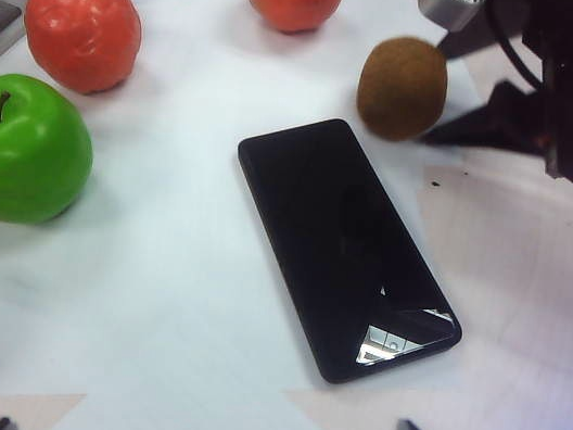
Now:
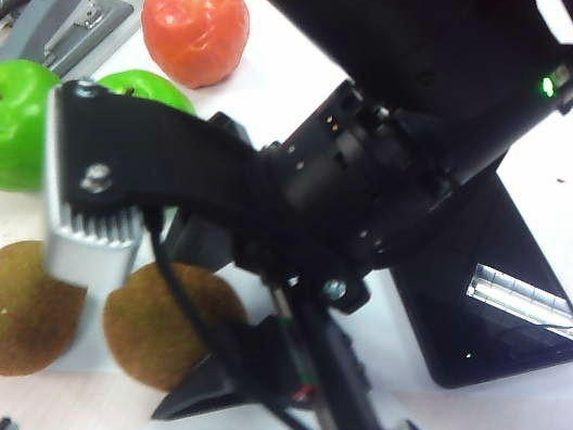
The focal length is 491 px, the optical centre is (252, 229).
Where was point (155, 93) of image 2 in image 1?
[35, 100]
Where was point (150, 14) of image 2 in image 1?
[32, 18]
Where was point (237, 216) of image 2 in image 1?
moved
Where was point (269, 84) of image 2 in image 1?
[164, 91]
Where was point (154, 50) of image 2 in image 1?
[38, 54]
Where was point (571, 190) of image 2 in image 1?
[443, 192]
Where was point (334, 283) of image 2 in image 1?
moved
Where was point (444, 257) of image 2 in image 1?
[331, 258]
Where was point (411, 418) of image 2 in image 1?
[303, 415]
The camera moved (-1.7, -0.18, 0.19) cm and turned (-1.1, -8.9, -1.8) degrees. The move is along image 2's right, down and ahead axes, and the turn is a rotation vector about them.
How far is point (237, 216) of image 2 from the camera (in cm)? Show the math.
In image 1: it moved, so can't triangulate
Depth ≈ 15.6 cm
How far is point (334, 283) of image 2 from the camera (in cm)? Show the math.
In image 1: it moved, so can't triangulate
Depth ≈ 17.0 cm
